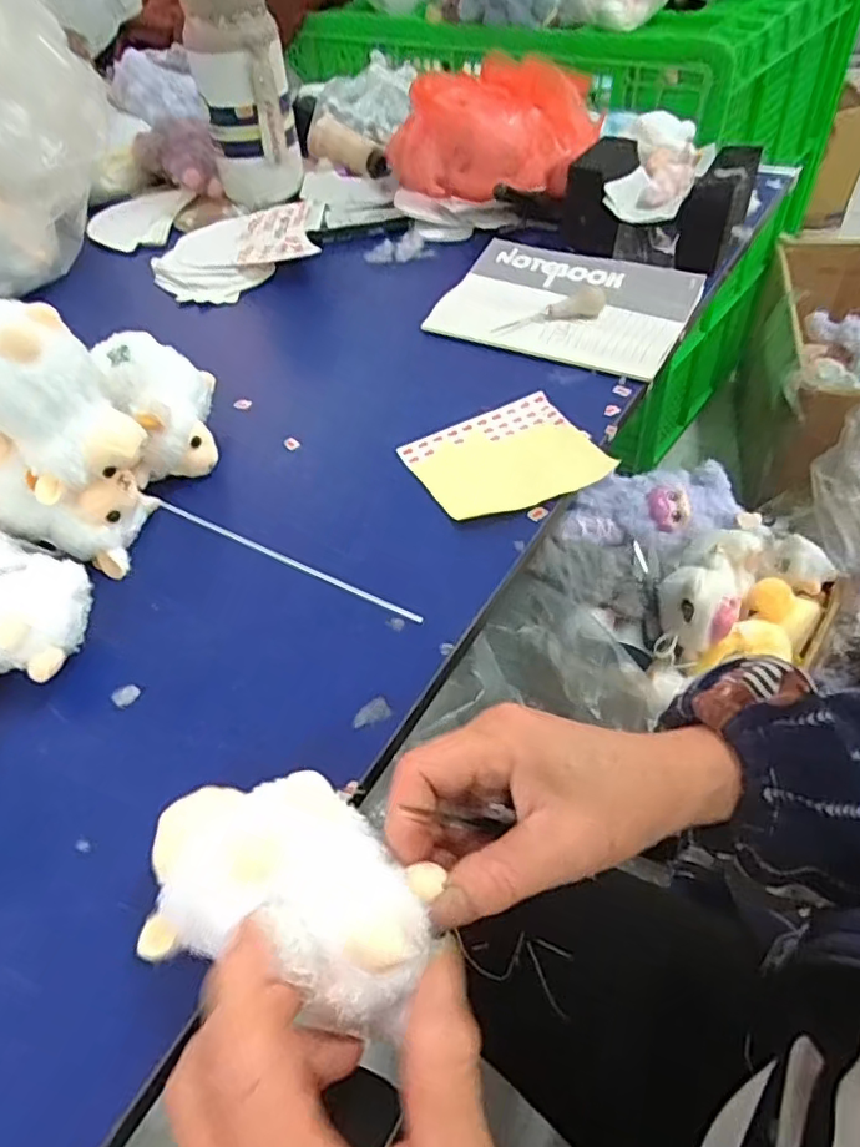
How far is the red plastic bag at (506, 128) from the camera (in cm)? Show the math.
Edges: (391, 136), (600, 136)
True size ~ 22.1 cm
Size in pixels = 600 - 391 = 209 px
Focal length ~ 700 px
Depth = focal length * true size / size in pixels = 700 * 22.1 / 209 = 74.0 cm
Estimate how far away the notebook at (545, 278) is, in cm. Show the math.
Edges: (460, 281), (684, 332)
True size ~ 19.7 cm
Size in pixels = sqrt((684 - 460)**2 + (332 - 281)**2) = 230 px
Depth = focal length * true size / size in pixels = 700 * 19.7 / 230 = 60.0 cm
